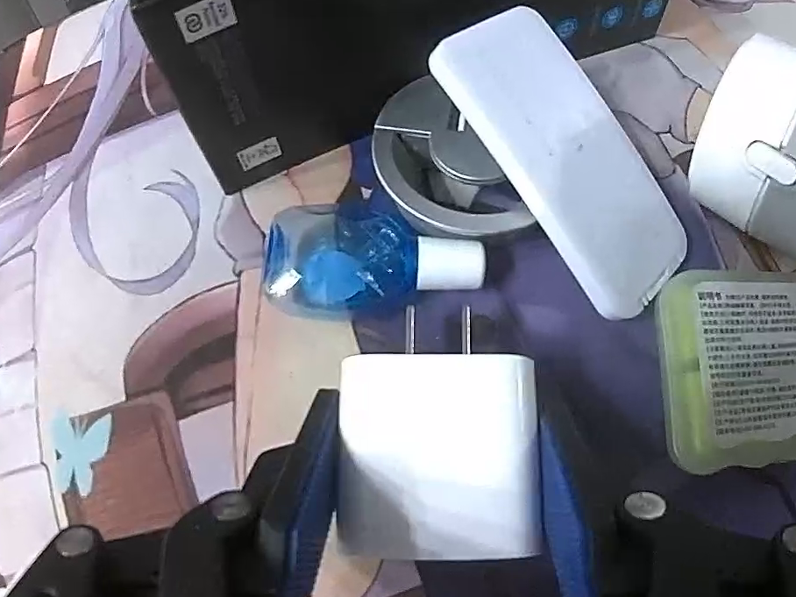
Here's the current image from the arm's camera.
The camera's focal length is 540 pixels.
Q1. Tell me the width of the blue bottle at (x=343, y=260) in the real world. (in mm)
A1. The blue bottle at (x=343, y=260): about 25 millimeters.

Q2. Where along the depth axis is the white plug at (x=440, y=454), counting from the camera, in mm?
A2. 100 millimeters, roughly.

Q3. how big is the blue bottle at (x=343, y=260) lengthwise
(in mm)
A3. close to 54 millimeters

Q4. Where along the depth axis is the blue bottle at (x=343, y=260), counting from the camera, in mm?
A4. I'd say 129 millimeters.

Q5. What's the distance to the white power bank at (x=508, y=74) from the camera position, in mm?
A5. I'd estimate 125 millimeters.

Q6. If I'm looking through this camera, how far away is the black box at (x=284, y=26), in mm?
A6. 116 millimeters, roughly.

